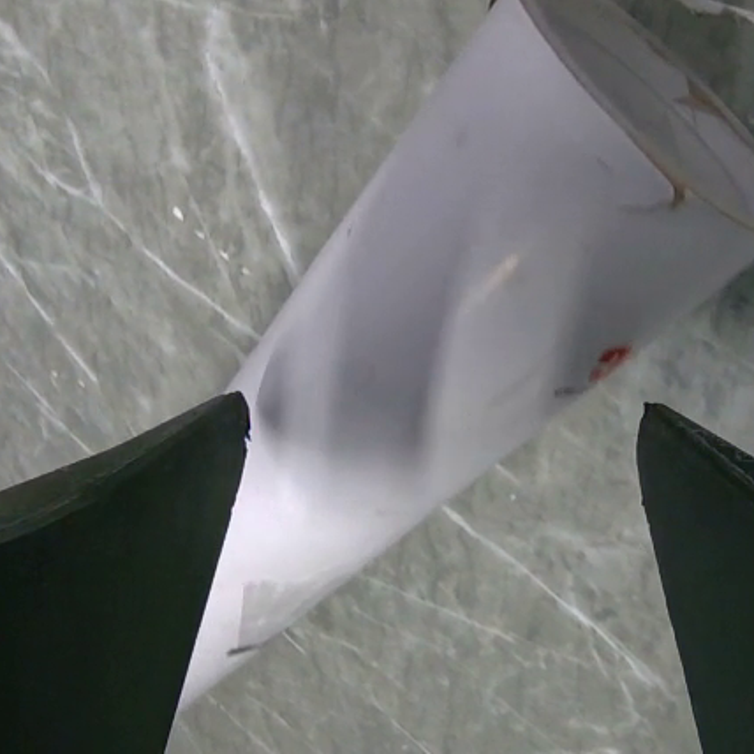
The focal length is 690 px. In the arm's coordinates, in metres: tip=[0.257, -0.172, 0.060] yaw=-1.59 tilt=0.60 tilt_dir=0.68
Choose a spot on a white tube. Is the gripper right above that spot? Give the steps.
White tube: at (569, 194)
Spot straight below the gripper: (440, 417)
Offset right in the picture: about 0.030 m
Offset up in the picture: about 0.056 m
Picture right, in the arm's axes = (cos(yaw), sin(yaw)) = (cos(-1.59), sin(-1.59)) = (-0.019, -1.000)
Picture up, in the arm's axes = (-sin(yaw), cos(yaw)) = (1.000, -0.019)
Move = offset right * picture right + offset up * picture up = 0.030 * (-0.019, -1.000) + 0.056 * (1.000, -0.019) = (0.055, -0.031) m
Target = tip + move = (0.257, -0.172) + (0.055, -0.031) = (0.312, -0.203) m
Length of the move = sqrt(0.055^2 + (-0.031)^2) = 0.063 m
Lined up (within 0.02 m)? 0.063 >= 0.02, so no
